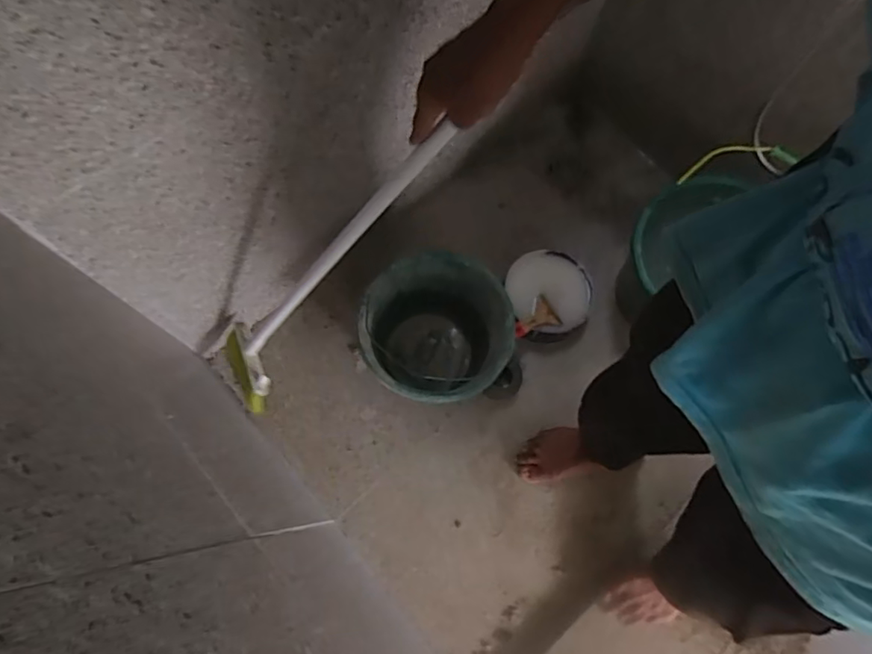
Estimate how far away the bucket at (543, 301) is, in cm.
117.4
